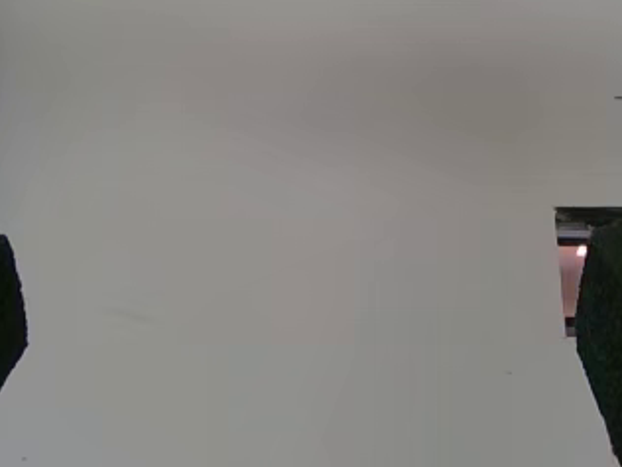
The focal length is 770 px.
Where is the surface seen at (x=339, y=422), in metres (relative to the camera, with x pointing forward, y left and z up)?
(0.324, -0.012, -0.078)

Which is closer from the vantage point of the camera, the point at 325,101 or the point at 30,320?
the point at 30,320

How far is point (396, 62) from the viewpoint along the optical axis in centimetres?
35.8

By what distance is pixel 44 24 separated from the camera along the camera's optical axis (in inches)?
13.14

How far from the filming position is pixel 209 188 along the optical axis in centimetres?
33.3

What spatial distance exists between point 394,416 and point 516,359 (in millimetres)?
61

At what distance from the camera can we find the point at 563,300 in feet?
1.149

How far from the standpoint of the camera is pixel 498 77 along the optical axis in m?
0.365

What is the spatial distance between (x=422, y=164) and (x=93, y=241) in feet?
0.483

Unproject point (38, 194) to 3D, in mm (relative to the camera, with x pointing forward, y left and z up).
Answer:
(321, 112, 17)

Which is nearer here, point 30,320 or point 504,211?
point 30,320

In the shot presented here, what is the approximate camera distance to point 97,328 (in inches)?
12.42

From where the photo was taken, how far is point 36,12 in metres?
0.334

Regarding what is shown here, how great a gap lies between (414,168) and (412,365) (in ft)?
0.288

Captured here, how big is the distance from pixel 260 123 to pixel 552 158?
0.140 metres

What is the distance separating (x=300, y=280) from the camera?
332 mm

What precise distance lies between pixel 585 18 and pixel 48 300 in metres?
0.288

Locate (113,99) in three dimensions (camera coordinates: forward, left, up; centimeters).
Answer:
(33.3, 8.5, 5.8)

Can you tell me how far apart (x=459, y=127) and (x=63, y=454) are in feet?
0.717

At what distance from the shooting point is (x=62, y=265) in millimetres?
318
